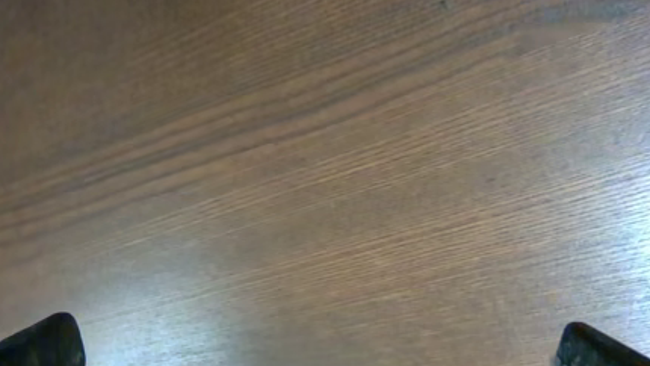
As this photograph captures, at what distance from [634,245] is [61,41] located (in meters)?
0.32

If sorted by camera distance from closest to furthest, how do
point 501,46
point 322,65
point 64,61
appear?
point 501,46
point 322,65
point 64,61

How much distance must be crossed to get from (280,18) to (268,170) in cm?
8.0

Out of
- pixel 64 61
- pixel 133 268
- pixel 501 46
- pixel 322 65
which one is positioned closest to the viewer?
pixel 501 46

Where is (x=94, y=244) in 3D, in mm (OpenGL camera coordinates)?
(-148, -39, -313)

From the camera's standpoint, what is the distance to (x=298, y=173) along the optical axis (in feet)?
0.87

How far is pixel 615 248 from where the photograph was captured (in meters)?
0.24

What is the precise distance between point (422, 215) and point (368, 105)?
6.5 cm

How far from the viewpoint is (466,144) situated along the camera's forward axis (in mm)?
241

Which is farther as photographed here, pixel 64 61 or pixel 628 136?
pixel 64 61

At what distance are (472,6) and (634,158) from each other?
10.3cm

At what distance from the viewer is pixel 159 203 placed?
0.29 metres

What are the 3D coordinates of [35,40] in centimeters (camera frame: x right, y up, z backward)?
(-16.3, 8.1, -27.2)

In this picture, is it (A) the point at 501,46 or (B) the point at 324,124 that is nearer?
(A) the point at 501,46

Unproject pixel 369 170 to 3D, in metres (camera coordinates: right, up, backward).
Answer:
(0.023, 0.007, -0.256)

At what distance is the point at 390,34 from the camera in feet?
0.76

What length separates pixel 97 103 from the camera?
0.28m

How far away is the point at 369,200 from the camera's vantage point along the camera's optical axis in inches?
10.31

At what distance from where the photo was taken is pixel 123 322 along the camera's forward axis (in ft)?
1.08

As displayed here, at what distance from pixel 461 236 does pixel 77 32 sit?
9.25 inches

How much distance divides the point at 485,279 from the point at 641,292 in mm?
76

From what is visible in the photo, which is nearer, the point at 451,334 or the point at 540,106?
the point at 540,106

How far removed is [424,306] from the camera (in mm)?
277
